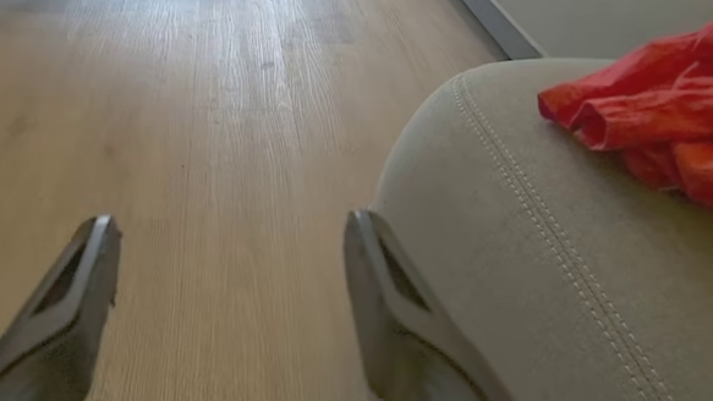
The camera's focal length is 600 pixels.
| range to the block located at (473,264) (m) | not in view |
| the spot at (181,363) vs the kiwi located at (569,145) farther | no kiwi visible |
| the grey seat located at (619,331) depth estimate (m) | 0.32 |
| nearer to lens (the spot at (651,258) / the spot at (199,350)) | spot at (651,258) |
